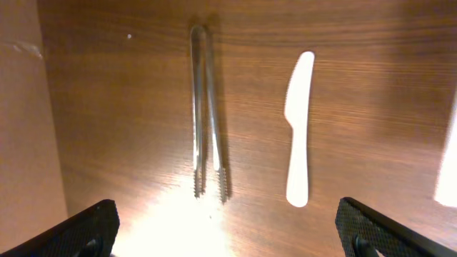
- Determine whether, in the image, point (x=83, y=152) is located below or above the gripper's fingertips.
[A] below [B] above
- [B] above
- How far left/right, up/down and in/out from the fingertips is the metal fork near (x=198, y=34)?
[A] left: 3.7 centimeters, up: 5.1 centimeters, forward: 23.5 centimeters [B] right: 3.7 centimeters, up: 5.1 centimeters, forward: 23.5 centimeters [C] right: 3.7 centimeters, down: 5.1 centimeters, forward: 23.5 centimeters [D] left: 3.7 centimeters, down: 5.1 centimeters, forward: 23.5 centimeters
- [A] left: 3.7 centimeters, up: 5.1 centimeters, forward: 23.5 centimeters
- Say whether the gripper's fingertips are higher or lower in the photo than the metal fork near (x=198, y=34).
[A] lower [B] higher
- [A] lower
